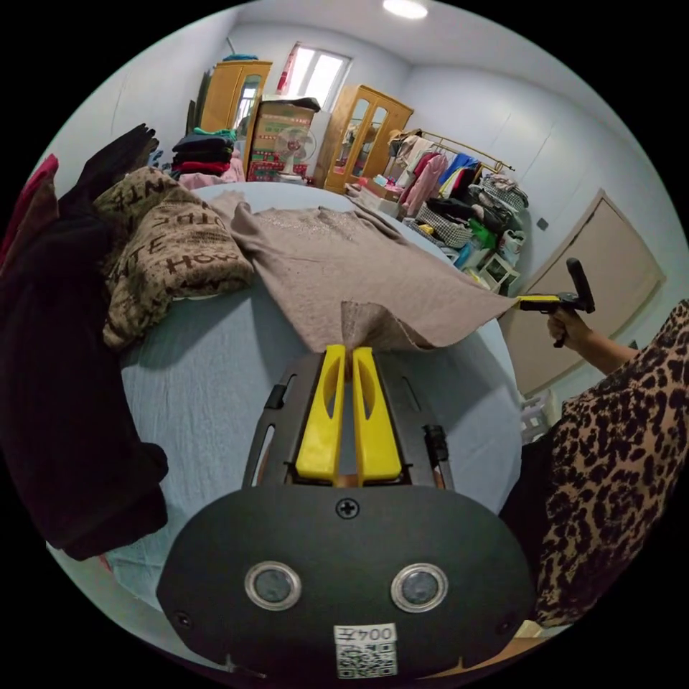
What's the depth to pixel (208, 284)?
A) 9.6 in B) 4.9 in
A)
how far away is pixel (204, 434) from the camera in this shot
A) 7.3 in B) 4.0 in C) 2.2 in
A)
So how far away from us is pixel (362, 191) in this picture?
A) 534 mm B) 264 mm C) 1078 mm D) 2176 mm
D)
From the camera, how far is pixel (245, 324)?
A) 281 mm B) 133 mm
A)
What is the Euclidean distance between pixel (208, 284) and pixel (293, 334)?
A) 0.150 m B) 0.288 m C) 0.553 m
A)
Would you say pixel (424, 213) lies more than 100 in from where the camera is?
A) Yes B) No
B)
